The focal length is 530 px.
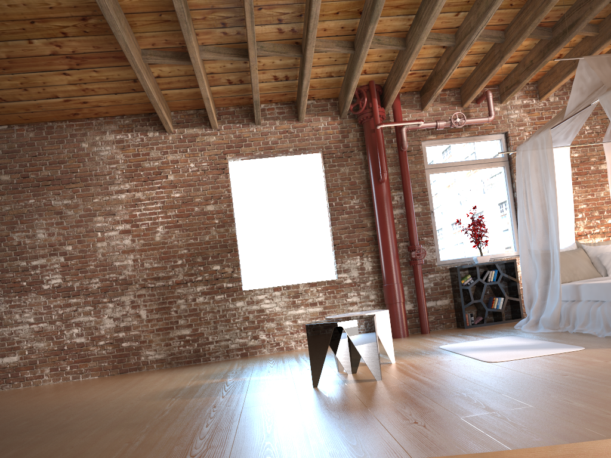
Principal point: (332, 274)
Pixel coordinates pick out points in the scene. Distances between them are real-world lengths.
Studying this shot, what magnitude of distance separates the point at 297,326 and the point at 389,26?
150 inches

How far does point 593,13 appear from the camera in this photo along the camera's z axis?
17.7 feet

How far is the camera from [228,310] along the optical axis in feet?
23.0

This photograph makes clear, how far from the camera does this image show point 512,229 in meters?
7.60

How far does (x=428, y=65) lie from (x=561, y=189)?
2.27 m

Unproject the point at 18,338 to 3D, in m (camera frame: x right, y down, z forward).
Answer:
(-3.97, 0.81, 6.68)

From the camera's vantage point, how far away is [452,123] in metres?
6.98

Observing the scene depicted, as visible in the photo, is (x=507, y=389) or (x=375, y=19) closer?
(x=507, y=389)

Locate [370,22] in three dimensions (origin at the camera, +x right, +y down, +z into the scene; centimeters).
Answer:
(36, -241, 504)

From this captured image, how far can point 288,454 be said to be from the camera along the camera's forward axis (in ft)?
7.90

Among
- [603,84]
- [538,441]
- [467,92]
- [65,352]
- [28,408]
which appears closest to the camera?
[538,441]

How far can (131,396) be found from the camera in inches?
189

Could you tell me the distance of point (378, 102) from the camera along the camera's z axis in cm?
706

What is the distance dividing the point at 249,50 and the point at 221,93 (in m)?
1.57

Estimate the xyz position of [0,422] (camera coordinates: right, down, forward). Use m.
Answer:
(-2.67, 1.20, 4.26)

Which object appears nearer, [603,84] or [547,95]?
[603,84]

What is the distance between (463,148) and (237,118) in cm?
322

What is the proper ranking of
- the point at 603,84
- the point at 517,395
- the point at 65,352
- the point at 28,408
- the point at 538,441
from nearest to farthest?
the point at 538,441 → the point at 517,395 → the point at 28,408 → the point at 603,84 → the point at 65,352

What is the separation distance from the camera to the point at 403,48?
5.94m

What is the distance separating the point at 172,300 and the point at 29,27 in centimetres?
342

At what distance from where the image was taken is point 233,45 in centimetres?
561

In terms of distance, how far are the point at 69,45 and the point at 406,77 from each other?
157 inches
